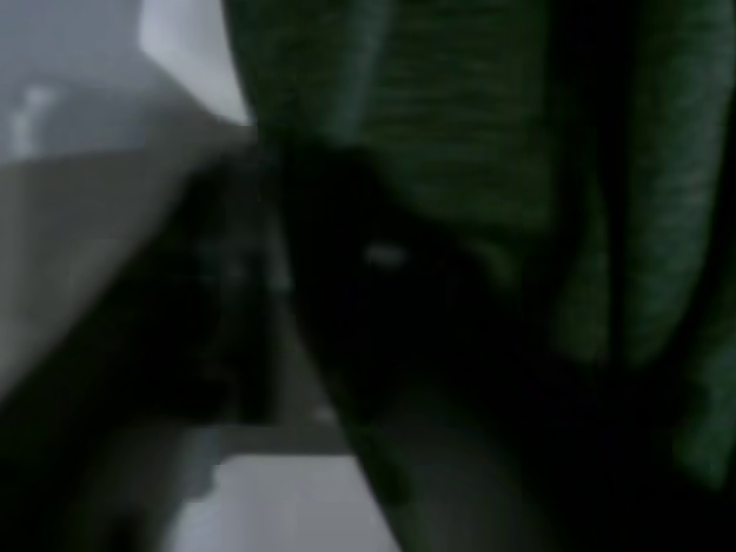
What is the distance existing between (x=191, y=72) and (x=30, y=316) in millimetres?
56

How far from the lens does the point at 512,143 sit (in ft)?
0.303

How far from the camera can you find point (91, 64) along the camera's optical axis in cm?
9.6

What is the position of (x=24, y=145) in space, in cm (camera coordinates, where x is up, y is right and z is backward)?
(2.2, -5.7, -10.1)

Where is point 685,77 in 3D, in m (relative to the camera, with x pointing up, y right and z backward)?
(0.026, 0.041, -0.089)

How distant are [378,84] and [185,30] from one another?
0.031m

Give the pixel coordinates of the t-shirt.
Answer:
[601,120]

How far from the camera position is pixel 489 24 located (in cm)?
8.8

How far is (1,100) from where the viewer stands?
9.7 cm

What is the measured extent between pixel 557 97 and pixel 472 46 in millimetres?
14

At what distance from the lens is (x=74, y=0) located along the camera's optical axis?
0.092m

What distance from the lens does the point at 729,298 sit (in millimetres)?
102

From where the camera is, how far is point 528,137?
93mm

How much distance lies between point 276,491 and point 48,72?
0.092m

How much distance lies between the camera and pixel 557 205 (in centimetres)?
9.6
